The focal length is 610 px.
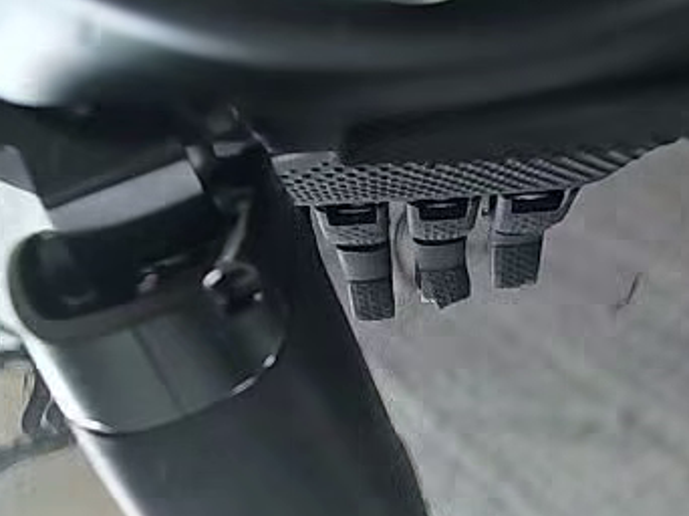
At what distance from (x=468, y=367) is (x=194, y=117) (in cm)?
73.8

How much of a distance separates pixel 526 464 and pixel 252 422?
0.724m

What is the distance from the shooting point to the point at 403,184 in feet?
0.348

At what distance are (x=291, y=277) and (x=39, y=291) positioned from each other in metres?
0.024

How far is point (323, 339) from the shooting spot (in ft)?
0.206

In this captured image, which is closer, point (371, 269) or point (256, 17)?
point (256, 17)

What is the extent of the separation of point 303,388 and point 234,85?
1.11 inches

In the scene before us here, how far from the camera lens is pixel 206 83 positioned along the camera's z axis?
53mm

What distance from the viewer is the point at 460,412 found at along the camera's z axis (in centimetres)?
77.4

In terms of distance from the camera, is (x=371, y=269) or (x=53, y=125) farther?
(x=371, y=269)

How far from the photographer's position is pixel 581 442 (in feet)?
2.124

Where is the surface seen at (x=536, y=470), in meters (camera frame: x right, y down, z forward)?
(0.231, 0.254, 0.692)

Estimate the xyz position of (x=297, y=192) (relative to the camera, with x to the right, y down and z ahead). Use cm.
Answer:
(-0.8, -1.0, 10.3)

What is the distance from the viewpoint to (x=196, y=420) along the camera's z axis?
58mm

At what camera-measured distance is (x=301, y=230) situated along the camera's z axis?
66 millimetres

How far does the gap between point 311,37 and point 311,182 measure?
0.051 metres

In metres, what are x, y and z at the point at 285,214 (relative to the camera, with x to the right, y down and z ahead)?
(-0.006, -0.004, 0.064)

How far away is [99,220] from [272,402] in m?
0.024

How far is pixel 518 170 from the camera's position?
0.308 ft

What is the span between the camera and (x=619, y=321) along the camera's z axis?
61.2 cm
